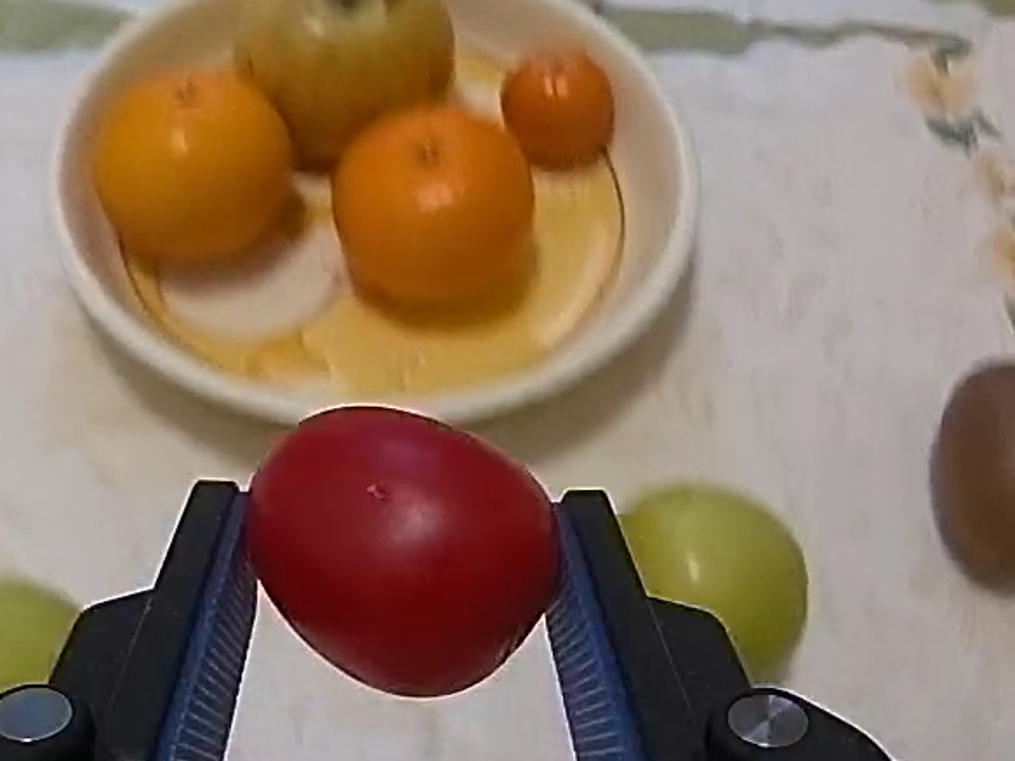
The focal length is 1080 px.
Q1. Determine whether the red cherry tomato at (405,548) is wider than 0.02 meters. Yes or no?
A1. yes

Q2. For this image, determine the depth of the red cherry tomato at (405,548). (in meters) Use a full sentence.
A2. The distance from the camera to the red cherry tomato at (405,548) comes out to 0.102 meters.

